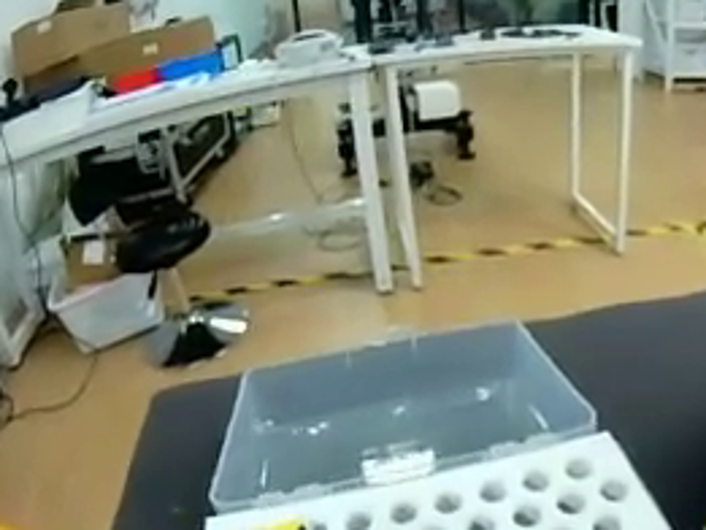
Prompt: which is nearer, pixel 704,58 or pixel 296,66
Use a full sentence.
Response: Of pixel 704,58 and pixel 296,66, nearest the camera position is pixel 296,66.

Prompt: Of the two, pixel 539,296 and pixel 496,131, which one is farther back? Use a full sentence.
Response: Of pixel 539,296 and pixel 496,131, the one with the larger depth is pixel 496,131.

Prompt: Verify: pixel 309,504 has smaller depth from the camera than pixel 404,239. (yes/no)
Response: yes

